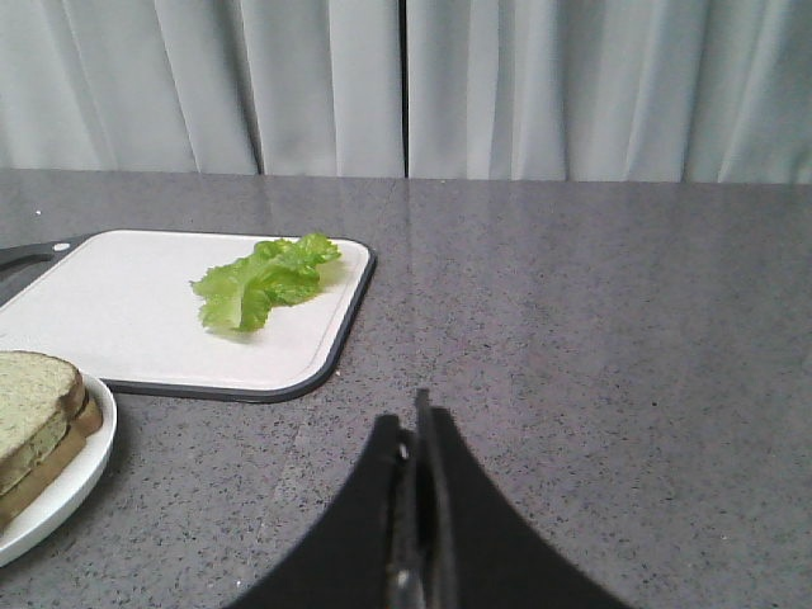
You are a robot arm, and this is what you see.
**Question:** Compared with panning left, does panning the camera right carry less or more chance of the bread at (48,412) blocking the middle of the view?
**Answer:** less

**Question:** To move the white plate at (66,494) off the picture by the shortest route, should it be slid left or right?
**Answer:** left

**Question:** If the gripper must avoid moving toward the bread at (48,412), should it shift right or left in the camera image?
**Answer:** right

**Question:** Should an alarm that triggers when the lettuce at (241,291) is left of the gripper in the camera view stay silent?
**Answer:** no

